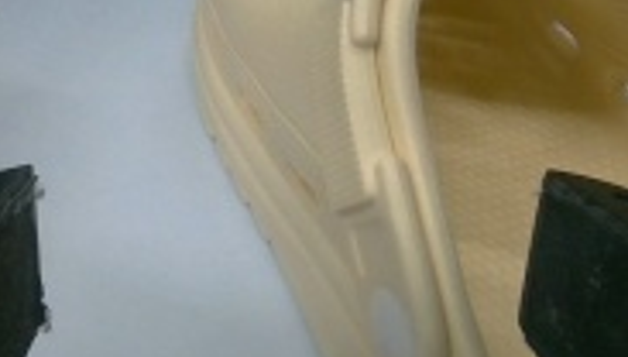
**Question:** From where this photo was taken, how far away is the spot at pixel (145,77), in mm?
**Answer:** 264

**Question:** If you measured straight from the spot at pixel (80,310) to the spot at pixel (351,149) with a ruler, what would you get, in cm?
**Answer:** 11

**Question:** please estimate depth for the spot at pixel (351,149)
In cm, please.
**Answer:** 13

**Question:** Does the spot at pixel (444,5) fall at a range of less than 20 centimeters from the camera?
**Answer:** No.

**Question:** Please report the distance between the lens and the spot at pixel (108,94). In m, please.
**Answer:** 0.26

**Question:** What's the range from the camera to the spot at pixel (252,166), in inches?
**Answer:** 8

